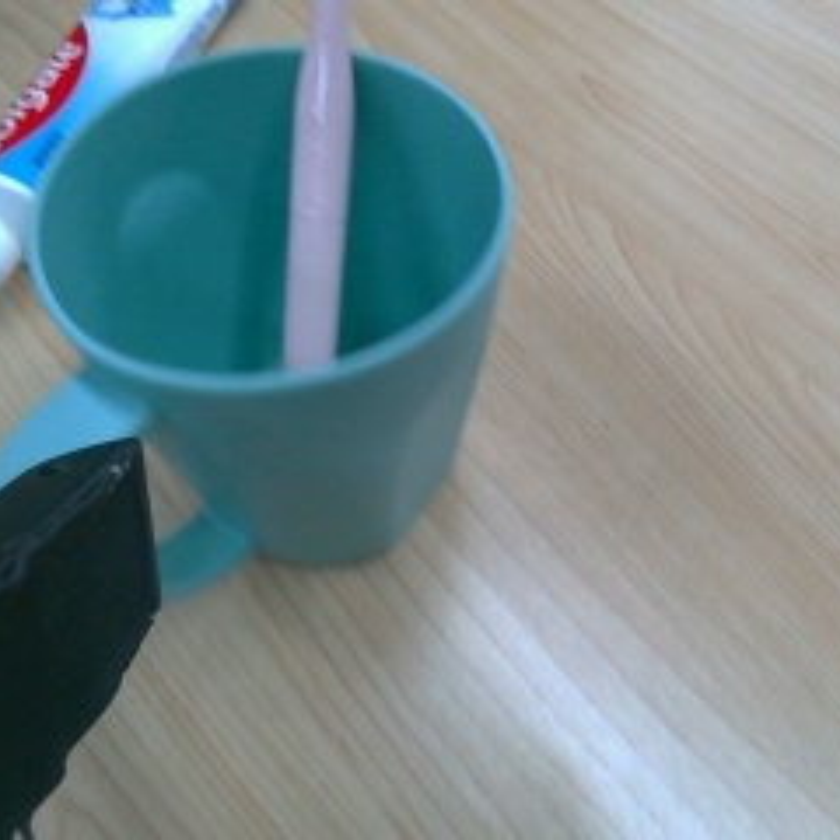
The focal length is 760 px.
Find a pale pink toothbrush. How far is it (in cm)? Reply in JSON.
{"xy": [323, 89], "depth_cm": 15.8}
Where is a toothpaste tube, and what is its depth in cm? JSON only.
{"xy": [138, 36], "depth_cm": 28.7}
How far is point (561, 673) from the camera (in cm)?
19.4
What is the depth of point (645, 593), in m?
0.205
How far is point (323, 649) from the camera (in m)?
0.195
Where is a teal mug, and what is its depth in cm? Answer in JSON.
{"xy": [313, 449], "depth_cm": 14.1}
